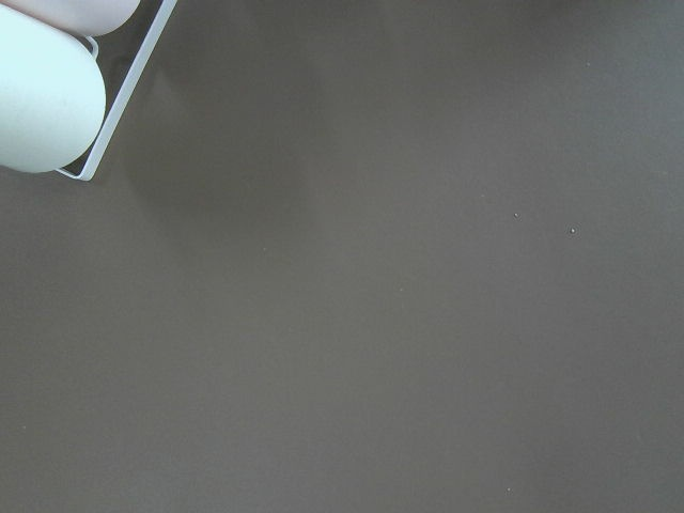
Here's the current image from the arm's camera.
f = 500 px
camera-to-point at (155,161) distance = 13.3 inches
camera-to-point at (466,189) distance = 13.6 inches
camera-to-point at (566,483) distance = 14.0 inches
